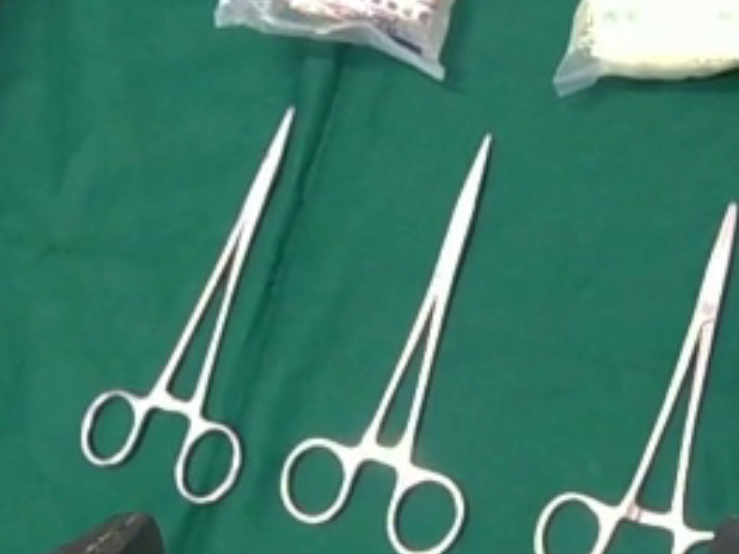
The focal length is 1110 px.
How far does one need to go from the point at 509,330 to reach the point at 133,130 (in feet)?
0.629

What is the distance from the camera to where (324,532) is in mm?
398

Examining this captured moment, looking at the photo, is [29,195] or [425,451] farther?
[29,195]

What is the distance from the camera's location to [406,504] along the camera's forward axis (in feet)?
1.280

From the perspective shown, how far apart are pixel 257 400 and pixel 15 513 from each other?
0.375ft

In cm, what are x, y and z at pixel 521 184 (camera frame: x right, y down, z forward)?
(5.6, -3.4, 41.1)

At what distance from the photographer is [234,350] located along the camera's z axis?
0.434m

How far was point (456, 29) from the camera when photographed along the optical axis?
0.440 m

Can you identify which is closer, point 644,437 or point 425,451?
point 644,437

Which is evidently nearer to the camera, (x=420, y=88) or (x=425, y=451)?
(x=425, y=451)

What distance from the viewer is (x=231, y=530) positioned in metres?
0.412

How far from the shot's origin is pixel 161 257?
0.460 metres

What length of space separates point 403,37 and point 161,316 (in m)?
0.145

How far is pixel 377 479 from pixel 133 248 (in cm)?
14.8

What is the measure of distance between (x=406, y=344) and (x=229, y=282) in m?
0.082

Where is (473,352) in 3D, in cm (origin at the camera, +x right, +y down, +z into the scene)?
(3.8, 2.8, 39.8)

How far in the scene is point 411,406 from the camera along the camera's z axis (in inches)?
15.79

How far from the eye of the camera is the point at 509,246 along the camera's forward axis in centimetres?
40.5

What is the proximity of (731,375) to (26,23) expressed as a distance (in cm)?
35.2

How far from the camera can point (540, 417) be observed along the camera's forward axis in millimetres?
382

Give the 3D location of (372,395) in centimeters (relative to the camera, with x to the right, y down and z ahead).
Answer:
(0.1, 4.4, 40.8)

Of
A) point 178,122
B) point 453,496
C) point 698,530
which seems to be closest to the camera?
point 698,530

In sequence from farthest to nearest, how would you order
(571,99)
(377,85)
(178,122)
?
(178,122) > (377,85) > (571,99)
